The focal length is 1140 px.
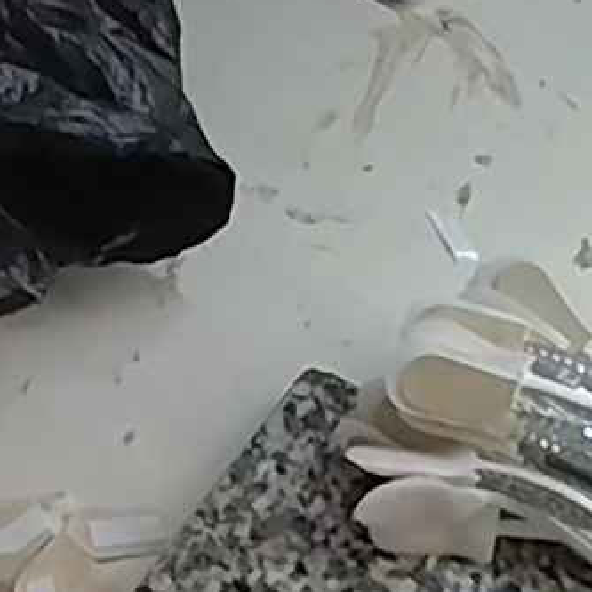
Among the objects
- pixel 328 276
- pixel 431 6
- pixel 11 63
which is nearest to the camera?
pixel 11 63

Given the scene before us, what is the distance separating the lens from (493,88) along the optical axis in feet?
1.889

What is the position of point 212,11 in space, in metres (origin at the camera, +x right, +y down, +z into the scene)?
(-0.045, -0.153, 0.604)

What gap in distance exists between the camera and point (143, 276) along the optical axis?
1.625 ft

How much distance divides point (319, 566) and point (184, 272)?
156mm

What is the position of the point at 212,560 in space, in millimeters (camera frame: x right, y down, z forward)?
(-30, 92, 401)

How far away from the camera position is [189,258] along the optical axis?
0.505 meters

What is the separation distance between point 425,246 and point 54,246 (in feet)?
0.548

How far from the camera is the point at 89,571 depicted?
42.0cm

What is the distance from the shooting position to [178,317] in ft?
1.612

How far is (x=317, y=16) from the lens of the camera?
59.9 centimetres

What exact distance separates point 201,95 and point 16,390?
18.1 centimetres

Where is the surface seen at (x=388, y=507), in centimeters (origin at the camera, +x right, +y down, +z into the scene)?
(3.0, 6.9, 38.0)

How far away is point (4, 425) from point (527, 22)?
1.126 feet

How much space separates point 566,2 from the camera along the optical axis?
61.2 centimetres

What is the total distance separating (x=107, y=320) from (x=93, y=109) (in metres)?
0.107

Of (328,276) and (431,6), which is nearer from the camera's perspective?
(328,276)

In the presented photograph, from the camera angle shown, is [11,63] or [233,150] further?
[233,150]

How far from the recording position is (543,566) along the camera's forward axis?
404 mm

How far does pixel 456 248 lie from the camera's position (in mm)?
513

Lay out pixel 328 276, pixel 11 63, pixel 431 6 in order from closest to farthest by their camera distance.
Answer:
pixel 11 63 → pixel 328 276 → pixel 431 6

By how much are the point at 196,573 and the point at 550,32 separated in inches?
13.83
